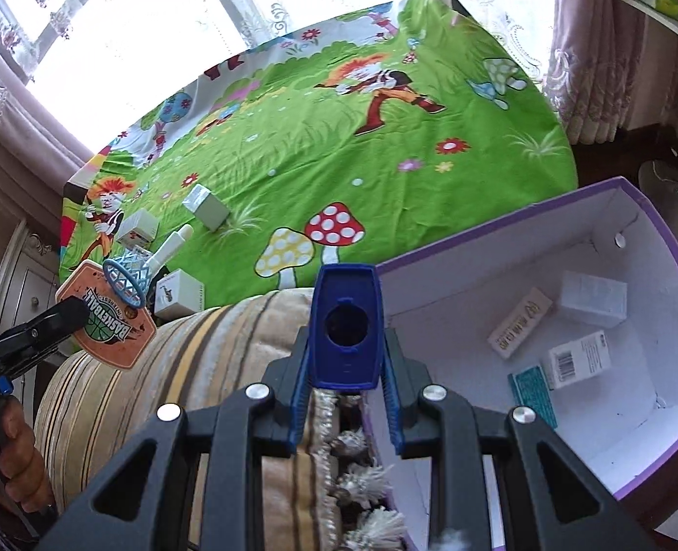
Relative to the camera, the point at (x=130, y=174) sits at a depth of 57 cm.
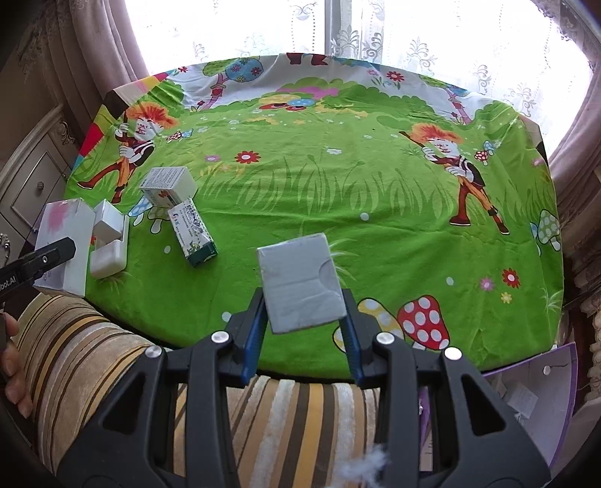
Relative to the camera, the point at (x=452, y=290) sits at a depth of 20 cm.
